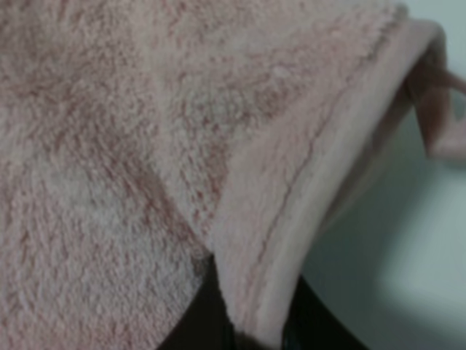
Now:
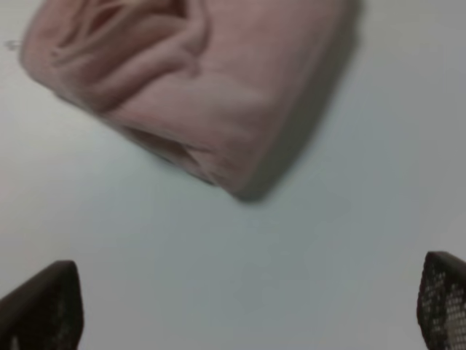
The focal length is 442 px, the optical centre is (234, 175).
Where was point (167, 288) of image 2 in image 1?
out of view
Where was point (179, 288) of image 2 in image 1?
out of view
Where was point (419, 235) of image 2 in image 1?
out of view
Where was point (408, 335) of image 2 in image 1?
out of view
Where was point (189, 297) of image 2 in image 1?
out of view
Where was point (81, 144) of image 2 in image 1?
out of view
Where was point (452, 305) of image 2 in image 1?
out of view
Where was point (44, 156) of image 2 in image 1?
out of view
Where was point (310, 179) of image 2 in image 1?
out of view
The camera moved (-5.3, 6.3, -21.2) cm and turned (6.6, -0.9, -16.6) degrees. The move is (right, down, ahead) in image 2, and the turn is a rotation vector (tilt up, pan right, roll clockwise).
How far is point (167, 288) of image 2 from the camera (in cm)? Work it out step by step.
Same point in image 1: out of view, so can't triangulate
Depth by eye ≈ 31.9 cm
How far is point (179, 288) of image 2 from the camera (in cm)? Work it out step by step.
Same point in image 1: out of view, so can't triangulate
Depth by eye ≈ 31.9 cm
